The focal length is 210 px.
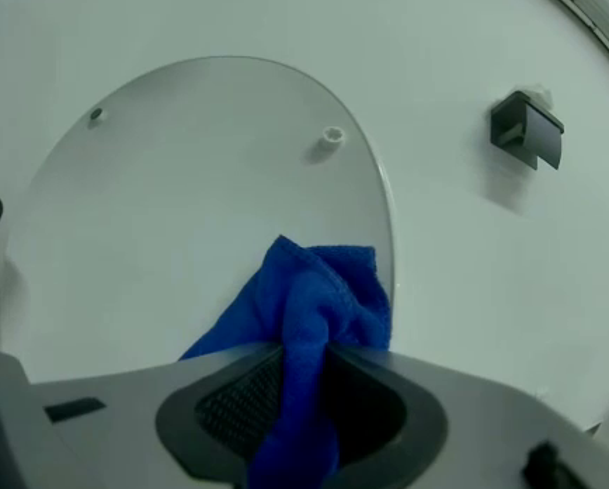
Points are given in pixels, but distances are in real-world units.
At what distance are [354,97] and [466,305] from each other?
0.521m

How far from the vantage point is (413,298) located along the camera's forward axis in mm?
407

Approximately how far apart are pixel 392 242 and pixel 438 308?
18.0 cm

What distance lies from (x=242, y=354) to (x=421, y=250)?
0.413 metres

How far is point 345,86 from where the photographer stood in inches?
15.77

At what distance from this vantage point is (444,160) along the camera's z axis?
1.283ft

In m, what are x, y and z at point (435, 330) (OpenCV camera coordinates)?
(0.285, 0.190, 0.405)

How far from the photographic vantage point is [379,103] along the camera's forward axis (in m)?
0.397

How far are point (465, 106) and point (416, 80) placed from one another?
5.34 inches

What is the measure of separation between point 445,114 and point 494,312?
1.560 ft

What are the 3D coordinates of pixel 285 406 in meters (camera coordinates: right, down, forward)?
(-0.010, 0.085, 0.097)

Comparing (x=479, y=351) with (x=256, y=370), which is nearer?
(x=256, y=370)

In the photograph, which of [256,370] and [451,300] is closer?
[256,370]

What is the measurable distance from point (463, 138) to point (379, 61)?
26.9 centimetres

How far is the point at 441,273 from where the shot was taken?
400mm

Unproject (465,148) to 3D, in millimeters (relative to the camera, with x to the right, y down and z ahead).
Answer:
(363, -215, 386)

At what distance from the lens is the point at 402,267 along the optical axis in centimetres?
40.6

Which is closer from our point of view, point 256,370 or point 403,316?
point 256,370

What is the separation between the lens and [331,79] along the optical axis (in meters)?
0.402

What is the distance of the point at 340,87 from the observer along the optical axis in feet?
1.317

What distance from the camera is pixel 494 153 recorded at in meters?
0.379
